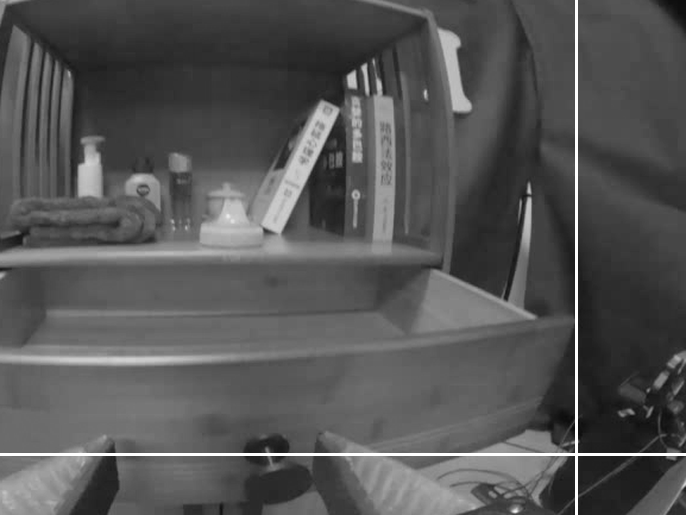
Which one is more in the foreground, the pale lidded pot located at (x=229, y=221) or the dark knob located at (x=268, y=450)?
The dark knob.

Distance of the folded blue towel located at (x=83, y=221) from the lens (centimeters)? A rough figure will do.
Approx. 36cm.

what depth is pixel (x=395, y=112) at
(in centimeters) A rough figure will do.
Approx. 57cm.

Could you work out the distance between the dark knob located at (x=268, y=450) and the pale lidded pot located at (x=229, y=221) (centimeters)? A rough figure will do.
Approx. 32cm.

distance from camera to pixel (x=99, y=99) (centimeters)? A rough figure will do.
Approx. 58cm.

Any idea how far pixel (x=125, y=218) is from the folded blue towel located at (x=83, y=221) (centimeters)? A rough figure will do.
Approx. 5cm.

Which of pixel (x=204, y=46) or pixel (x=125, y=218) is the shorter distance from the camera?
Pixel (x=125, y=218).

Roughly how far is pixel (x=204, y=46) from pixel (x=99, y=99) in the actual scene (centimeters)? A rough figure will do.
Approx. 24cm.

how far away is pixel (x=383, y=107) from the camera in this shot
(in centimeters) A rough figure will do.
Approx. 56cm.

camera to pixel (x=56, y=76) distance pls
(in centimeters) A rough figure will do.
Approx. 45cm.

